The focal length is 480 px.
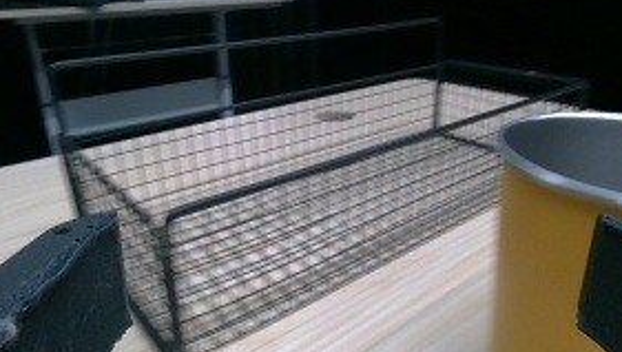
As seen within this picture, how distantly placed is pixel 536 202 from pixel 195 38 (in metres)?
2.239

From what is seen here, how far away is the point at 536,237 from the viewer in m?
0.143

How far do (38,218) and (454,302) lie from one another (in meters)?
0.305

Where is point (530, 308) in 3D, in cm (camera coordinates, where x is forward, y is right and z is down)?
(15.3, 7.1, 4.3)

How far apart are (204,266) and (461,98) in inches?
19.13

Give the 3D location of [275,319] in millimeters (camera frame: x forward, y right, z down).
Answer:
(248, -18, 75)

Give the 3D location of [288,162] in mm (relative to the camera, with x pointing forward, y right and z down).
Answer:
(459, -21, -12)

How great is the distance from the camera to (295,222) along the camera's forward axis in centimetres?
34.3

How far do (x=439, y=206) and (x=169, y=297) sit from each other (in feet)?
0.746

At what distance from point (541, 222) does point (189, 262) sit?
214 millimetres

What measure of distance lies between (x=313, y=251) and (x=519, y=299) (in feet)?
0.541

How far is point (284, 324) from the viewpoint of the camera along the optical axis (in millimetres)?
244

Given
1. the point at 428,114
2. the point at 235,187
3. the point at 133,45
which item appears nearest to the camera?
the point at 235,187

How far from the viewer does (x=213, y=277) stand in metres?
0.281

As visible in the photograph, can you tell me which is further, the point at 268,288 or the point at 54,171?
the point at 54,171

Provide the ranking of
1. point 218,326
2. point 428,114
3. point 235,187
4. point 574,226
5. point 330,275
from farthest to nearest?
point 428,114, point 235,187, point 330,275, point 218,326, point 574,226

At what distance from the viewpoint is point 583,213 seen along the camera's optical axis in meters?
0.128

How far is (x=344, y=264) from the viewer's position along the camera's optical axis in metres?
0.294

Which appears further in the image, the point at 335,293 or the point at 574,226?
the point at 335,293

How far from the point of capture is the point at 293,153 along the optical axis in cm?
48.0

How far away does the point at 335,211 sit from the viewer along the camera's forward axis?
35.8cm

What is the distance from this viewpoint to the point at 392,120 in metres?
0.578

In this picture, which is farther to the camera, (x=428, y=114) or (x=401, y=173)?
(x=428, y=114)
